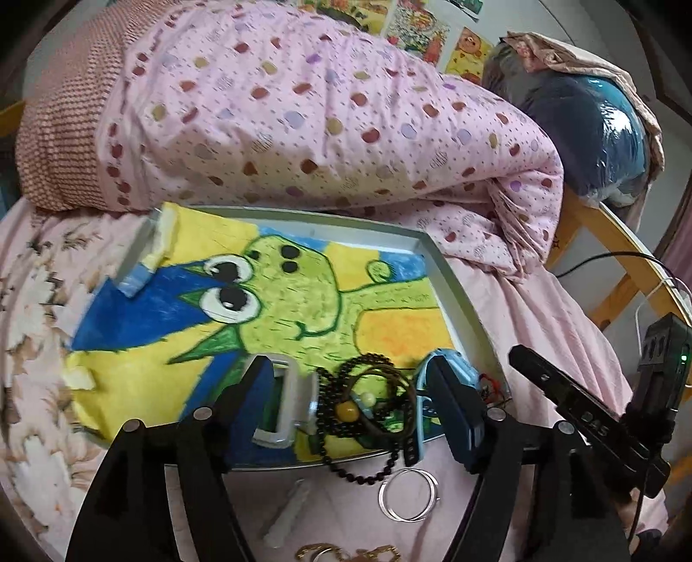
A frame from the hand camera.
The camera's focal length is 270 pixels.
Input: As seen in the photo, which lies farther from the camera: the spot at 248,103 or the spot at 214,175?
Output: The farther one is the spot at 214,175.
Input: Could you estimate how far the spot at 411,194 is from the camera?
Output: Close to 0.317 meters.
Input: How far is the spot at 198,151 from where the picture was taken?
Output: It's about 0.204 meters away.
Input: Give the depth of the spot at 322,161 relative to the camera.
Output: Estimated at 0.245 meters.
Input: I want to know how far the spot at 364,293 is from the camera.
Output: Roughly 0.283 meters from the viewpoint.
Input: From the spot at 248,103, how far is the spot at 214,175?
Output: About 0.085 meters apart.
